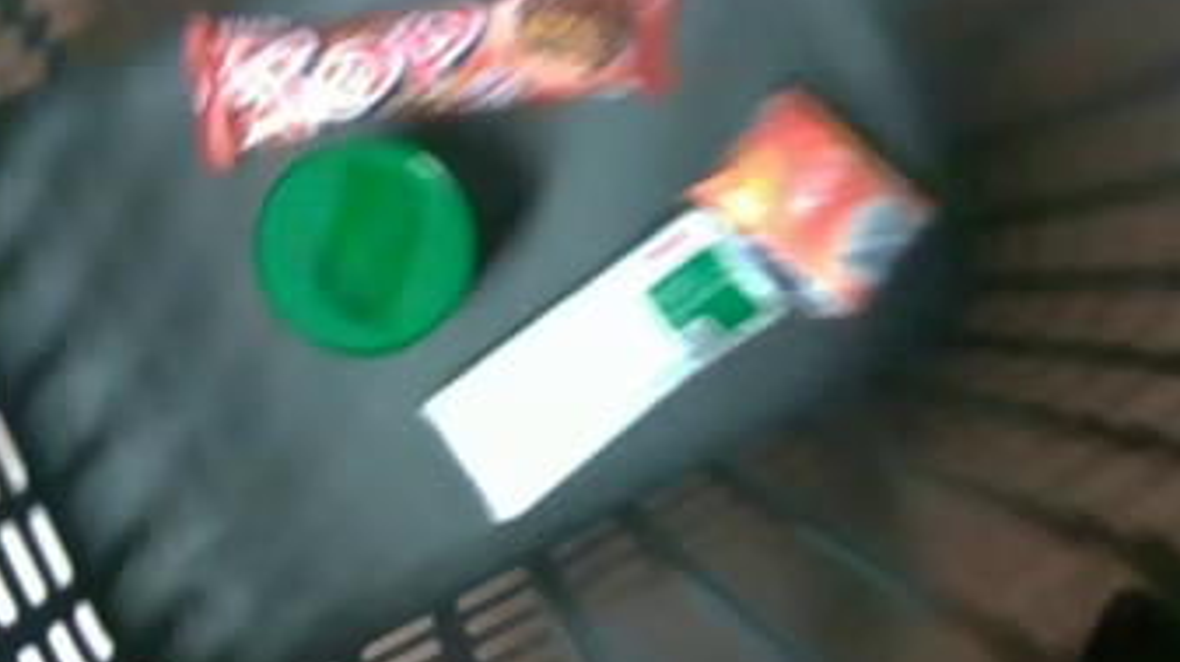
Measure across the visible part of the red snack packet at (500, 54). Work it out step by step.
True size ≈ 18.2 cm
Edge pixels: (195, 94), (670, 32)
Apparent size = sqrt((670 - 195)^2 + (94 - 32)^2) = 479 px
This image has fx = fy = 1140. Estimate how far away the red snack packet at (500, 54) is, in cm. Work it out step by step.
Distance from the camera = focal length * true size / apparent size = 1140 * 18.2 / 479 = 43.3 cm
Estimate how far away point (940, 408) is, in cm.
36.5
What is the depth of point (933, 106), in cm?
43.1
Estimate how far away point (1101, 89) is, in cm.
34.6
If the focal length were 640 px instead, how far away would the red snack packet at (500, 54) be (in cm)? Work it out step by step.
Distance from the camera = focal length * true size / apparent size = 640 * 18.2 / 479 = 24.3 cm
